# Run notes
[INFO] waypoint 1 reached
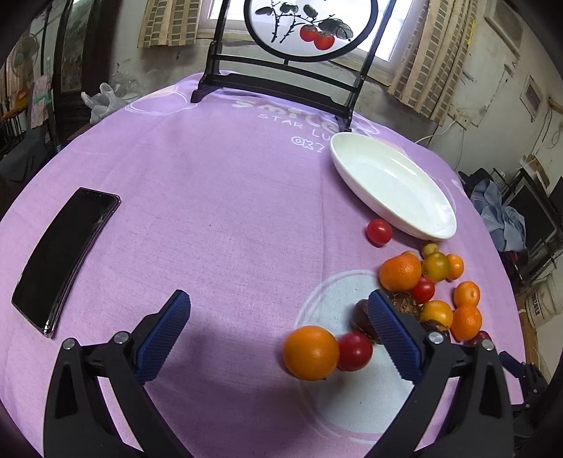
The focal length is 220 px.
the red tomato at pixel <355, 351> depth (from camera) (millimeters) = 127
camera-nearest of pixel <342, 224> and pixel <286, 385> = pixel <286, 385>
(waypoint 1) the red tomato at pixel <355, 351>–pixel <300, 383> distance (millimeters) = 45
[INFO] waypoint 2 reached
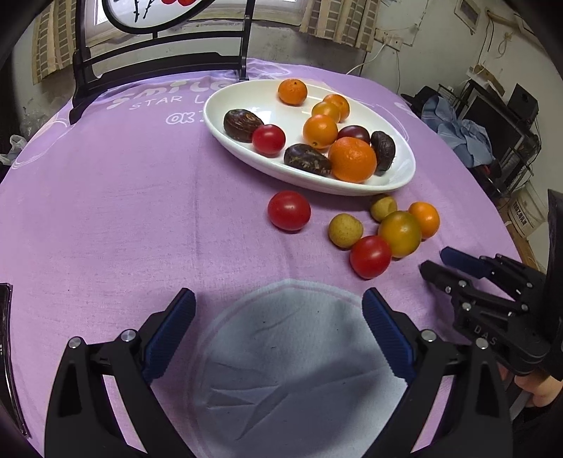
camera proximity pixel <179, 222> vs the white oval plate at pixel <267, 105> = pixel <179, 222>
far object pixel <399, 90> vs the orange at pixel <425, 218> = pixel <399, 90>
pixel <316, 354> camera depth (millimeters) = 115
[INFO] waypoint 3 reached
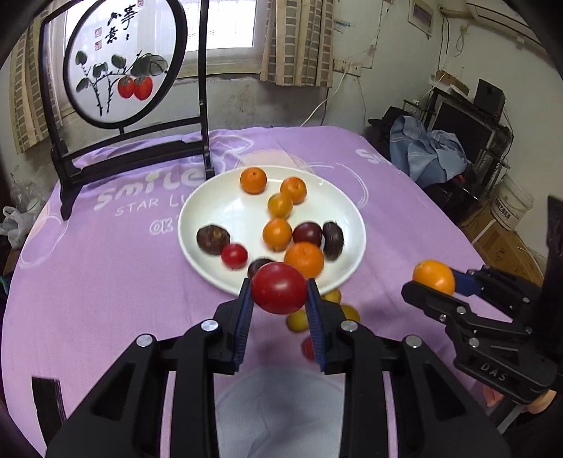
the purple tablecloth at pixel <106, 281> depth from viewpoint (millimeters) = 218
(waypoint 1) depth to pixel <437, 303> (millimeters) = 164
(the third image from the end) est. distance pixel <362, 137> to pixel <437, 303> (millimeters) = 327
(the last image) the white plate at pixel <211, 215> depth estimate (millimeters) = 310
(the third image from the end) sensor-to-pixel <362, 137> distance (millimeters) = 370
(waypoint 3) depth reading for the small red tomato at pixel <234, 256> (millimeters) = 239
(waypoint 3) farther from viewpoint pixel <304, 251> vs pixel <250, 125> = pixel <250, 125>
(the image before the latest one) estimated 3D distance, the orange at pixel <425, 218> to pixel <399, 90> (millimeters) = 1286
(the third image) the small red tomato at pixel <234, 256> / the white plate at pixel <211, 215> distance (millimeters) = 101
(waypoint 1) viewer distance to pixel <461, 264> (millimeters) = 215
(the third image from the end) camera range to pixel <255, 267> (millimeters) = 178
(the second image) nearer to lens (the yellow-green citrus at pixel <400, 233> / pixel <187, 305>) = pixel <187, 305>
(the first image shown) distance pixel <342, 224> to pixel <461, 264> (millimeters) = 187
